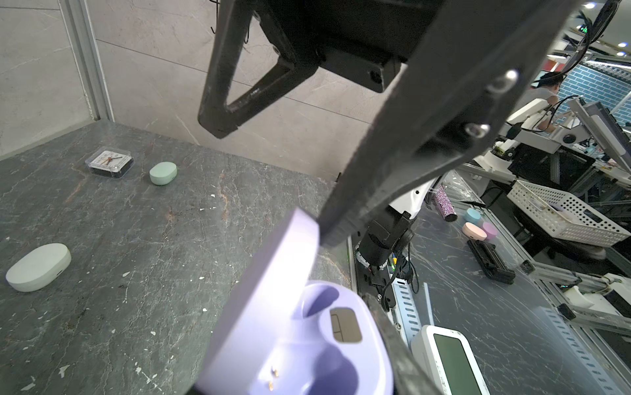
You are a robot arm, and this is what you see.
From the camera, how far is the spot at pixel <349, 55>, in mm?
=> About 114 mm from the camera.
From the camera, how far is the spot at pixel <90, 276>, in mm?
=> About 317 mm from the camera.
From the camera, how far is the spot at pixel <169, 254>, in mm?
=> About 374 mm from the camera.
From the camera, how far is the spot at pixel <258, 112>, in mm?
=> About 125 mm from the camera.
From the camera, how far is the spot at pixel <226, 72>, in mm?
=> About 102 mm from the camera.
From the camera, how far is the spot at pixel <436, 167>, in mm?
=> About 80 mm from the camera.
